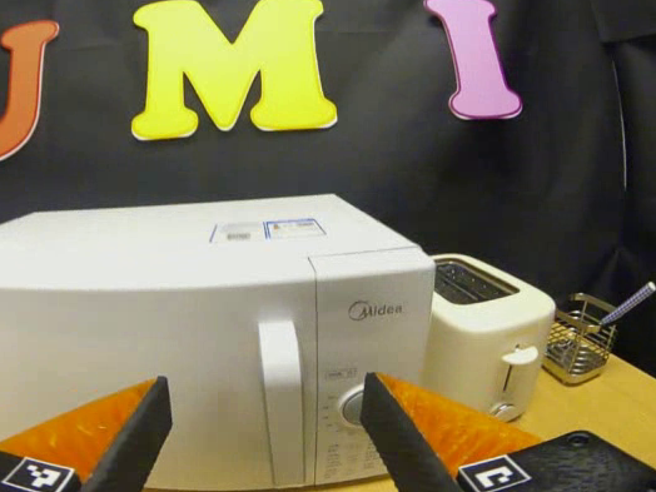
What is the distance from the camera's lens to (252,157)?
2.079ft

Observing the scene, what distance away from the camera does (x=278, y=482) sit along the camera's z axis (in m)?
0.252

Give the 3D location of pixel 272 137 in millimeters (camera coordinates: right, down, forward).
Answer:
(-90, -204, 634)

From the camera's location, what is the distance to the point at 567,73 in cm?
66.8

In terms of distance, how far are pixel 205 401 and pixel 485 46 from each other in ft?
2.623

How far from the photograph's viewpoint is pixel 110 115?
21.83 inches

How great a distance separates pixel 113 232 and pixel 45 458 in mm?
264

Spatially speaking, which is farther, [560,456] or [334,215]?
[334,215]

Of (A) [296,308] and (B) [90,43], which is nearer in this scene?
(A) [296,308]

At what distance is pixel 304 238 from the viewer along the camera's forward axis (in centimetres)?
26.6

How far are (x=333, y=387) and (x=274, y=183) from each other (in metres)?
0.478

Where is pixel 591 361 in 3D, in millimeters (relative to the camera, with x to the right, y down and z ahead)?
(327, 166, 394)

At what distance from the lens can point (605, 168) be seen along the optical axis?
0.729 m

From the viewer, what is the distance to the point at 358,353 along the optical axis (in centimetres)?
22.5

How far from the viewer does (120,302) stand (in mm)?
187

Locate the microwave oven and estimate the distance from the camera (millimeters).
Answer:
(159, 333), 197 millimeters

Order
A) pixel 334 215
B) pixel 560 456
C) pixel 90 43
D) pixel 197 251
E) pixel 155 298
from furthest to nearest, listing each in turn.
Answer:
1. pixel 90 43
2. pixel 334 215
3. pixel 197 251
4. pixel 155 298
5. pixel 560 456

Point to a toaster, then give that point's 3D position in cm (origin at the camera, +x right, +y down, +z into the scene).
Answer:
[488, 333], at (12.9, 8.0, 29.4)

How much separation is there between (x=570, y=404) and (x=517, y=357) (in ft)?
0.583
